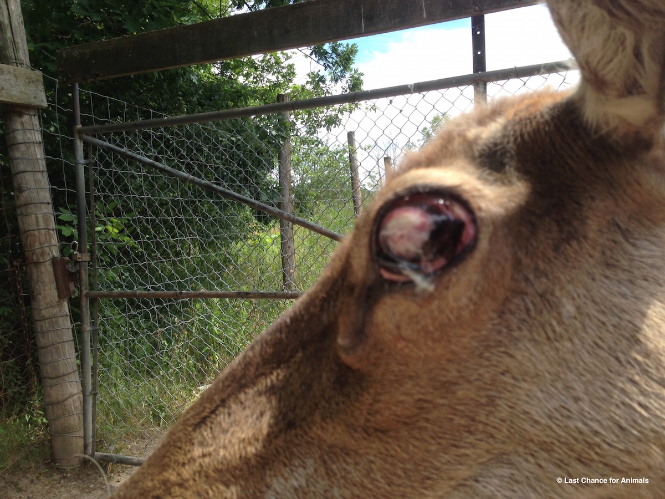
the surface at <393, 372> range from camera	2.011 meters
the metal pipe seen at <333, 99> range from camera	3.829 meters
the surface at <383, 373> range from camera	2.022 meters
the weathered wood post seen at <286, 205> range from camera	4.574 meters
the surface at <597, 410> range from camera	1.928 meters
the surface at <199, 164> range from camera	5.690 meters
